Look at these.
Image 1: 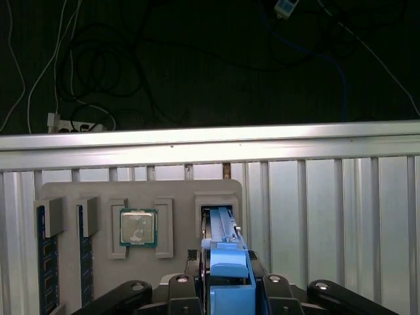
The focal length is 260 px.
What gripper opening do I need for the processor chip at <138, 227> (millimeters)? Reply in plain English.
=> The width of the processor chip at <138, 227> is 36 millimeters.
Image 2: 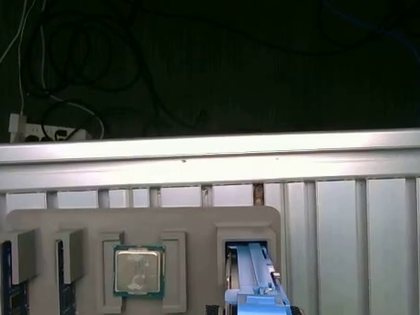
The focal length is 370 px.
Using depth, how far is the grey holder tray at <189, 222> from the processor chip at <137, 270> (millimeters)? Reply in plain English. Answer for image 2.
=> Straight-line distance, the grey holder tray at <189, 222> to the processor chip at <137, 270>: 51 millimeters.
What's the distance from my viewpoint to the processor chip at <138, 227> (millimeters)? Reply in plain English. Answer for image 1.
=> The processor chip at <138, 227> is at a depth of 253 millimeters.
